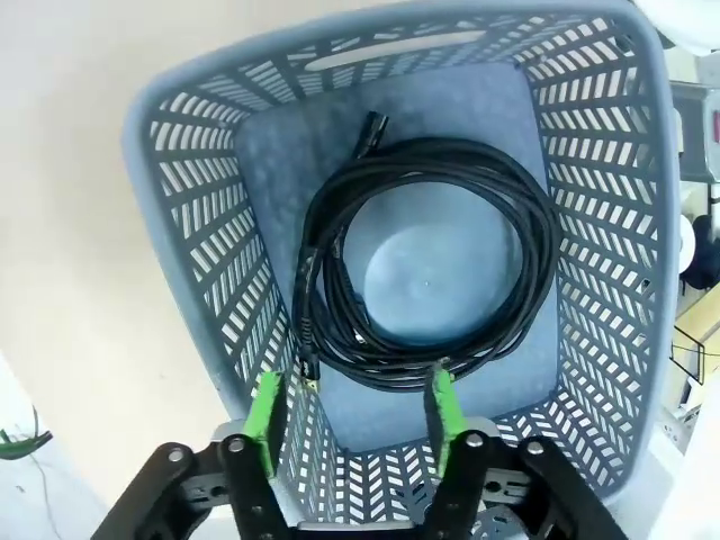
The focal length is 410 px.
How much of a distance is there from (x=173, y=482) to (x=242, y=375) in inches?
3.50

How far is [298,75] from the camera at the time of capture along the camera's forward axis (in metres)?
0.165

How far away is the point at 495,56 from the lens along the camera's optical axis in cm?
21.0

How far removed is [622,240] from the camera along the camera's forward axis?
0.631 feet

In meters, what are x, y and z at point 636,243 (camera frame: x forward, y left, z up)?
(0.180, -0.146, 0.019)

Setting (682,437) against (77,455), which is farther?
(682,437)

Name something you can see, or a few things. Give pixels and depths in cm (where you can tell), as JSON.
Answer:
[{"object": "basket floor", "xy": [281, 169], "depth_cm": 24.7}, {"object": "coiled cable", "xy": [541, 242]}]

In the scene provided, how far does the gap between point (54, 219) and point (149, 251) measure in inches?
3.54

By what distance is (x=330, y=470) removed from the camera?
28.5 centimetres

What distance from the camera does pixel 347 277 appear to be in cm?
26.9

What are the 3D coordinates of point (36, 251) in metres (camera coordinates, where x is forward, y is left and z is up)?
(0.256, 0.264, 0.022)

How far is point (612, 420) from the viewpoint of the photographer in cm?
23.6

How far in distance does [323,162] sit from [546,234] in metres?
0.147

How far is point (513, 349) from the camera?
28.2 centimetres

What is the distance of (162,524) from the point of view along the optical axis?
0.076 m

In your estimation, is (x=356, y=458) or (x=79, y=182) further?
(x=356, y=458)

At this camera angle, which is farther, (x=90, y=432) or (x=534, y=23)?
(x=90, y=432)

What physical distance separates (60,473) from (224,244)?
2218 mm
